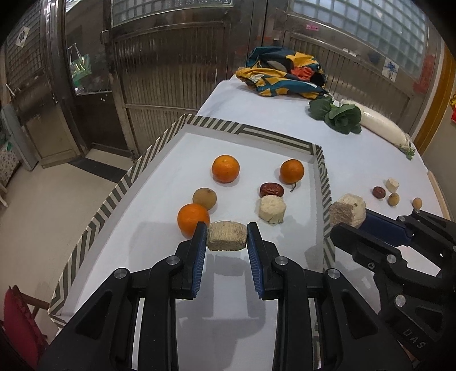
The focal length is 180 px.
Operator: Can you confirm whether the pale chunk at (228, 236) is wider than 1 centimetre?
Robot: yes
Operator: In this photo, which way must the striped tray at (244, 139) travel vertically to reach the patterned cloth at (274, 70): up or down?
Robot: up
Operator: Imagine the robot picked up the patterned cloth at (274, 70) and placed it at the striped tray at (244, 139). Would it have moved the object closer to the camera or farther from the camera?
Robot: closer
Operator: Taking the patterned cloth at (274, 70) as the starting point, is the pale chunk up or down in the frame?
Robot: down
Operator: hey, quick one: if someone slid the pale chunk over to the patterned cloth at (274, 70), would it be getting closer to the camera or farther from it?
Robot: farther
